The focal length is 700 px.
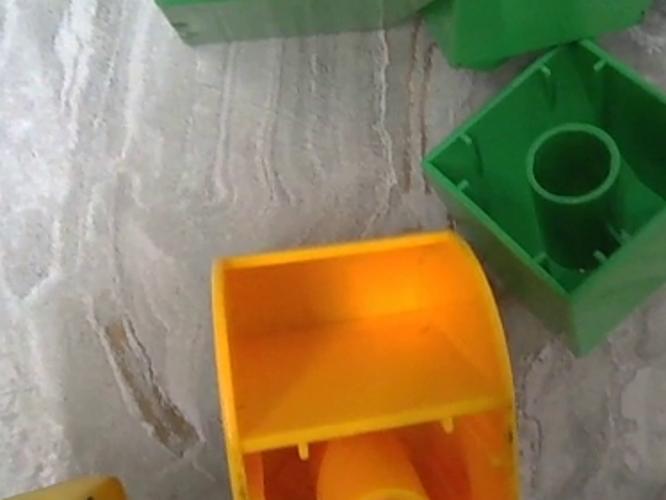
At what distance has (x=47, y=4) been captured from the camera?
0.102m

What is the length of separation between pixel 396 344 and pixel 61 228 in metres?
0.054

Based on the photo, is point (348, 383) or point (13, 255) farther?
point (13, 255)

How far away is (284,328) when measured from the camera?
0.322 ft

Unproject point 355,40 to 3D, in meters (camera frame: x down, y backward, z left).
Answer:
(-0.033, -0.108, -0.004)

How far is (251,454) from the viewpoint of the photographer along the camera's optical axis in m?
0.076

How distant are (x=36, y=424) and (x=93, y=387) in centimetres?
1.0

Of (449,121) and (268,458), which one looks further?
(449,121)

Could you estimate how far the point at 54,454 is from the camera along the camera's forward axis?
11.4 centimetres

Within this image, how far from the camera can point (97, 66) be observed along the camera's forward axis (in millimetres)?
104

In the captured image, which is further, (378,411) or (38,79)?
(38,79)

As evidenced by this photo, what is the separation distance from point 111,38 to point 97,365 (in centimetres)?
5.0

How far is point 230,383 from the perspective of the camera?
0.074 m

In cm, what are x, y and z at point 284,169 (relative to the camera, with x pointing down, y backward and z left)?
(-1.3, -11.0, 0.7)

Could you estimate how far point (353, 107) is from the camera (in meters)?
0.110

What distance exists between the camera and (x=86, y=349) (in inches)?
4.39

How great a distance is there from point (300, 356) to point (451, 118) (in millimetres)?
48

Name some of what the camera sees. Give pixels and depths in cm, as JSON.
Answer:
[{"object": "overturned orange lego", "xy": [365, 420], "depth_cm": 7.4}]
